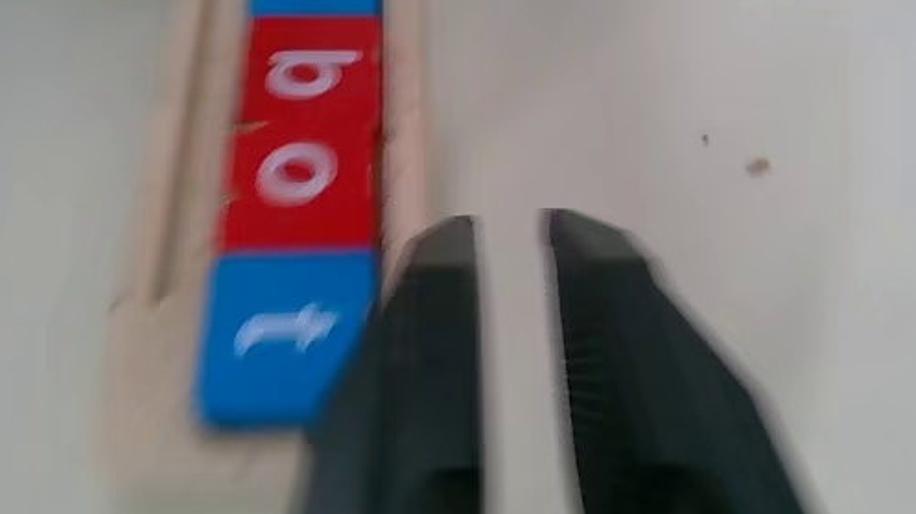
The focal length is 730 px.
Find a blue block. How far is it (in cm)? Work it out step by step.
Position in the image: (286, 315)
Endpoints: (286, 255), (286, 424)
Size in pixels = 424 - 255 = 169 px
Actual size ~ 2.7 cm
Distance from the camera = focal length * actual size / size in pixels = 730 * 2.7 / 169 = 11.7 cm
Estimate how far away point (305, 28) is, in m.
0.15
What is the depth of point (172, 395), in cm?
12.0
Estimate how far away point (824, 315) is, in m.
0.16
